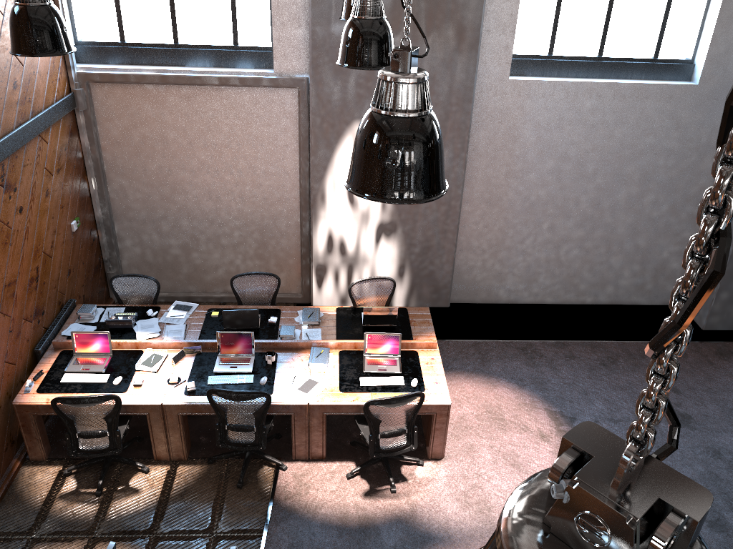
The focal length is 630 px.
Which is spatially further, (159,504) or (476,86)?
(476,86)

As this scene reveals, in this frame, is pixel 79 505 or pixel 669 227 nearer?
pixel 79 505

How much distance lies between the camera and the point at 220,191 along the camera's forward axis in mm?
8156

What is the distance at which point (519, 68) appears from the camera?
7.73 metres

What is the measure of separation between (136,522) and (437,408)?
2.93 metres

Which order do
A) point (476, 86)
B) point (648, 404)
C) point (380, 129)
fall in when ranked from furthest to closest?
point (476, 86) > point (380, 129) > point (648, 404)

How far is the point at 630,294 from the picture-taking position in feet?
30.2

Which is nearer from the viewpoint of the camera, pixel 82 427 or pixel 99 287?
pixel 82 427

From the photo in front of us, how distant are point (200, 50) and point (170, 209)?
6.72 ft

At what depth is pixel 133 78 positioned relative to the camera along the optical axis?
290 inches

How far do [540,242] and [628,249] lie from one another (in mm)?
1250

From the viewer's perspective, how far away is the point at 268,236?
27.9 feet

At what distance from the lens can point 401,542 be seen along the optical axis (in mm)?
5577

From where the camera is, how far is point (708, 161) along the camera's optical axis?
27.0ft

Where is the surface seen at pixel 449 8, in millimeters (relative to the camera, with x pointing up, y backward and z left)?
(2883, -6883, -896)

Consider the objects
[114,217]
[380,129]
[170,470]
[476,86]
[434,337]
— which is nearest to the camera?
[380,129]

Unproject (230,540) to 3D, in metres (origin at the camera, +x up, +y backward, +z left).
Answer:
(-2.32, -5.54, 1.18)

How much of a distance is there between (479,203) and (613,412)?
3.06 meters

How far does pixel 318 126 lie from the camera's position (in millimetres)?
7464

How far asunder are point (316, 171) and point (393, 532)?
4.21m

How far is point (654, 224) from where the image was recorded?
8.65m

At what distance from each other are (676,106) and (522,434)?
4.50 metres

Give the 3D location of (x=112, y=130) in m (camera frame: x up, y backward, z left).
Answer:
(1.75, -7.72, 3.08)
